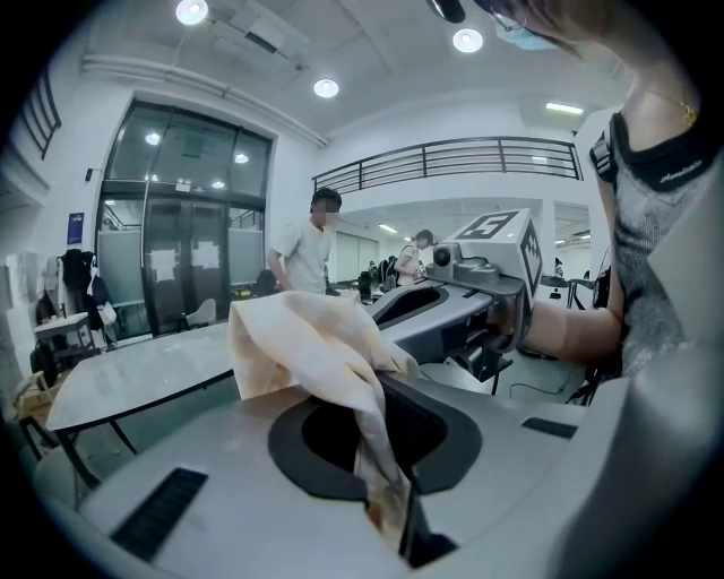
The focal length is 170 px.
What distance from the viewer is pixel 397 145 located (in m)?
3.117

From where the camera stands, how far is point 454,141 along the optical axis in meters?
2.509

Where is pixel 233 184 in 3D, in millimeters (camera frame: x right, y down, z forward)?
(-2969, -2355, 2899)

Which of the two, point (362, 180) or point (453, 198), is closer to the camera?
point (453, 198)

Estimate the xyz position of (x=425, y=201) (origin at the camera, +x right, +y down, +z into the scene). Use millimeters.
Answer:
(1182, -1743, 3065)

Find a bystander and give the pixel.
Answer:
[304, 251]

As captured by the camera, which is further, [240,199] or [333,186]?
[333,186]

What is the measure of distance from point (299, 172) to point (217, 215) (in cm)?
241.6

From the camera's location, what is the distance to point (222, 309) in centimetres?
299.6

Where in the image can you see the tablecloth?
(302, 338)

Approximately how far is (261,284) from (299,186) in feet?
9.701

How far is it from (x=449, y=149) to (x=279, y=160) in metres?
3.903

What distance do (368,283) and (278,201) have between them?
3.459m

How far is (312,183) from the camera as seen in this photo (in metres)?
4.379

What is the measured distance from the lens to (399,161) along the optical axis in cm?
317.2

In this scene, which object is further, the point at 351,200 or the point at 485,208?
the point at 351,200

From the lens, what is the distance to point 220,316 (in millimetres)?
2960

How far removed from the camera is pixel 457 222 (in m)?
4.392

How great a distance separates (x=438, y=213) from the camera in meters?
3.760
